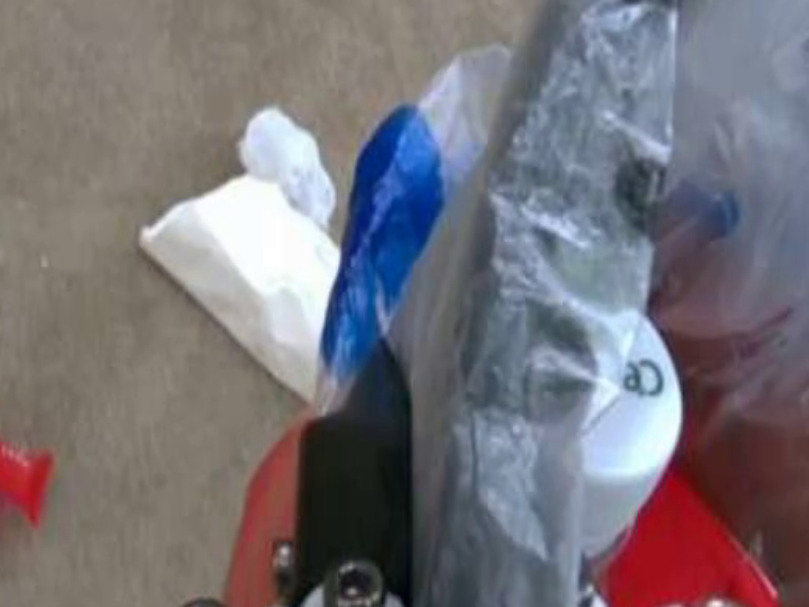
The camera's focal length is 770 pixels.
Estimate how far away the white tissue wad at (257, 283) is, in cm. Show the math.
Actual size ≈ 9.9 cm
Edge pixels: (220, 322), (314, 224)
Size in pixels = √((314 − 220)² + (322 − 224)²) = 136 px
Depth = focal length × actual size ÷ size in pixels = 770 × 9.9 ÷ 136 = 56.1 cm
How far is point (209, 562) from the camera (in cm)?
50.0
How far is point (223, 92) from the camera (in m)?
0.669
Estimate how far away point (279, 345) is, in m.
0.563
